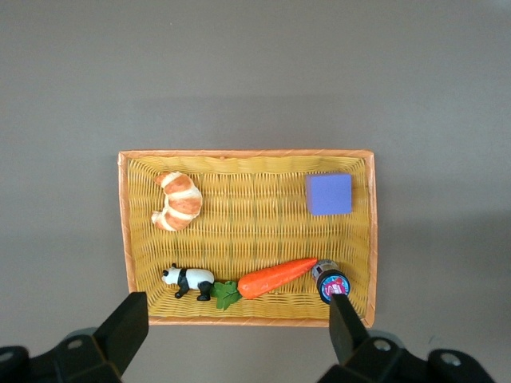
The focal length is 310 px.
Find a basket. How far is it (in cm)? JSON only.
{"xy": [254, 223], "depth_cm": 54.2}
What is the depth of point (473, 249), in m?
0.54
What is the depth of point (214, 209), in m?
0.54
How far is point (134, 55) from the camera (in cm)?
52.2
